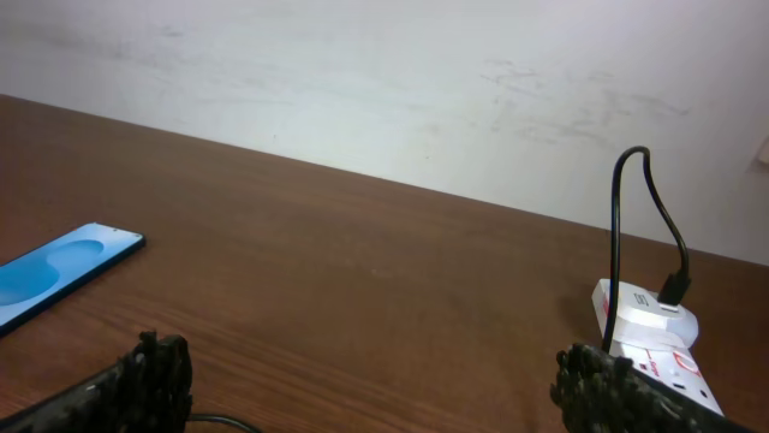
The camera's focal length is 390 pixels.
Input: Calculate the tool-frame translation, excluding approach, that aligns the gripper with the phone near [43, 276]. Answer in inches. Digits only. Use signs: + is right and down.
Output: (-11.8, 4.7)
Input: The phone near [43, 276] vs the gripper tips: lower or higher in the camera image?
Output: higher
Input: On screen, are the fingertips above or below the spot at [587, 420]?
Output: above
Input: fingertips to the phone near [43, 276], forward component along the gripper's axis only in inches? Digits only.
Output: 8.5
